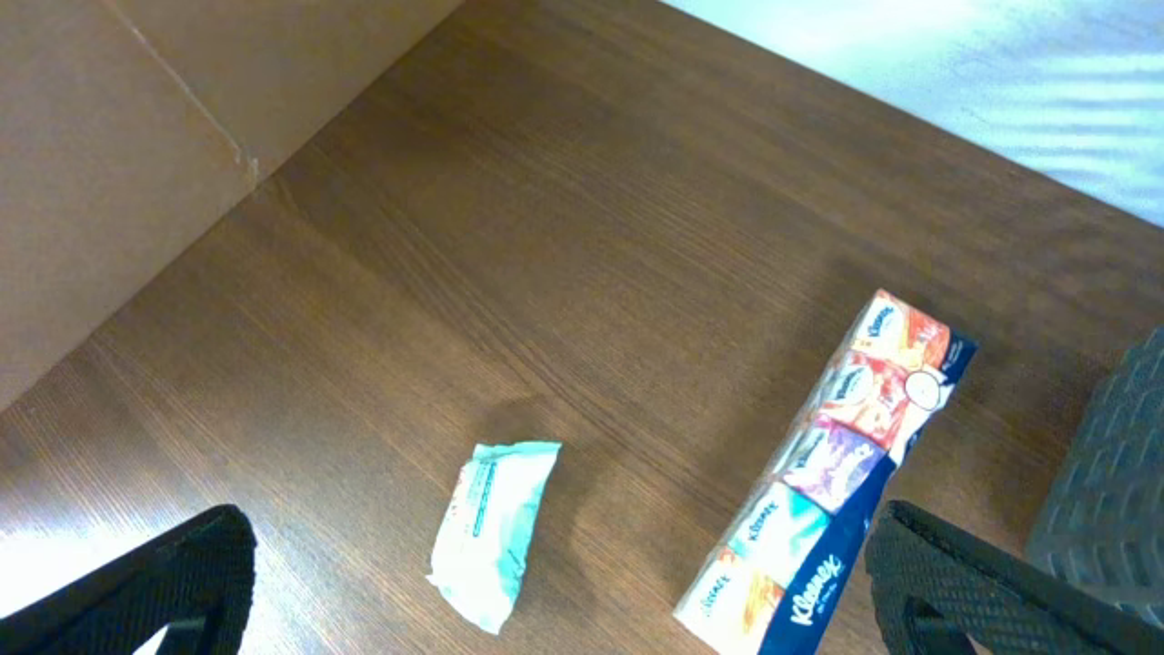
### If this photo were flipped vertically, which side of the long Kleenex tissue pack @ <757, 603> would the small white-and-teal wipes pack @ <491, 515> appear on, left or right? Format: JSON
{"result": "left"}

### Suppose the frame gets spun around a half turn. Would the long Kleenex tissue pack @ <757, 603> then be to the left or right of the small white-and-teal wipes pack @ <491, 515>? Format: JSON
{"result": "left"}

